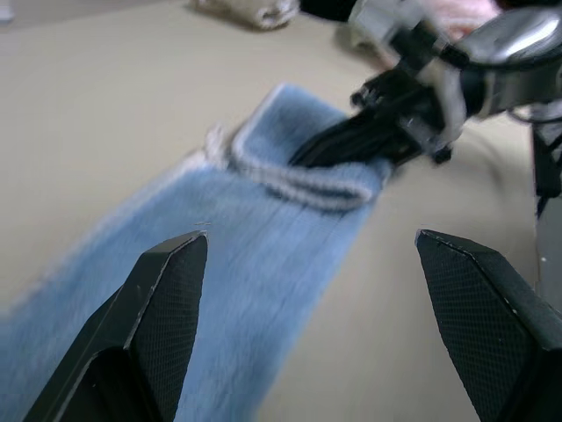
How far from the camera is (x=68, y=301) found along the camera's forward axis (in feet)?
0.50

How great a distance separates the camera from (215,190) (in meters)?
0.22

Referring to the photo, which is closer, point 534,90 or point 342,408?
point 342,408

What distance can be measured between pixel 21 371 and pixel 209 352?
0.232 ft

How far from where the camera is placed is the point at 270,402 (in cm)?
13.6

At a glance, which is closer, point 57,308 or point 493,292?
point 493,292

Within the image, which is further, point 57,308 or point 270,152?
point 270,152

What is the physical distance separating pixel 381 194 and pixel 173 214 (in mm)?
142

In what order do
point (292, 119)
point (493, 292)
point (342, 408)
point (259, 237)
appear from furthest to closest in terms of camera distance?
point (292, 119) → point (259, 237) → point (342, 408) → point (493, 292)

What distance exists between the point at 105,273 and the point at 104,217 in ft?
0.15

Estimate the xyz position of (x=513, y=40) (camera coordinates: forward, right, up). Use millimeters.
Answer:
(230, 156, 116)

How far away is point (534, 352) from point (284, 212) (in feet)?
0.54

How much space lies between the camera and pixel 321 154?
244 mm

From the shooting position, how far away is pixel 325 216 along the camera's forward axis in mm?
218

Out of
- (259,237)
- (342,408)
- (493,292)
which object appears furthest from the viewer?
(259,237)

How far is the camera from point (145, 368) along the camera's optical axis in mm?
61

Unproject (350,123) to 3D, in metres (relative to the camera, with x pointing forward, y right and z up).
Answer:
(0.251, 0.050, 0.064)

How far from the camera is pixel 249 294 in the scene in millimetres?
167

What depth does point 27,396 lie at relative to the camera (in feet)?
0.41

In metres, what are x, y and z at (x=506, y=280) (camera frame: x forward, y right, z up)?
(0.069, 0.045, -0.014)

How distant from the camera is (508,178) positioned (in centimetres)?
28.6

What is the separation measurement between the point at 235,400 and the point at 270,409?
0.046 feet

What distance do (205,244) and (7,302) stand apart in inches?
4.60
